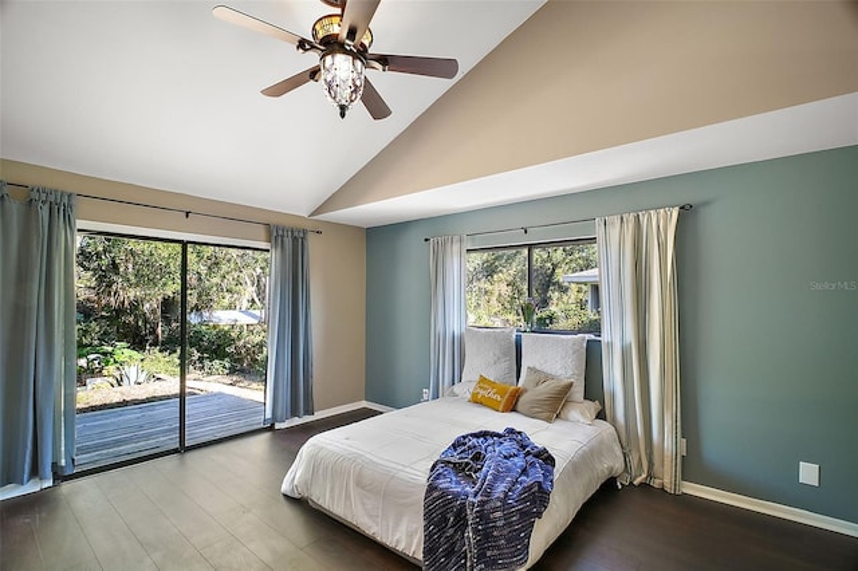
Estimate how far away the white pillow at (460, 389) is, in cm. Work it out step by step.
Opposite edges: (444, 395), (476, 382)
Real span ≈ 34.0 cm
Apparent span = √((476 - 444)² + (395 - 382)²) = 35 px
Focal length ≈ 400 px
Depth = focal length · real span / apparent span = 400 · 34.0 / 35 = 388.6 cm
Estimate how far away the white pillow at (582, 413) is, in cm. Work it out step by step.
Opposite edges: (562, 407), (598, 413)
Real span ≈ 30.2 cm
Apparent span = √((598 - 562)² + (413 - 407)²) = 36 px
Depth = focal length · real span / apparent span = 400 · 30.2 / 36 = 335.6 cm
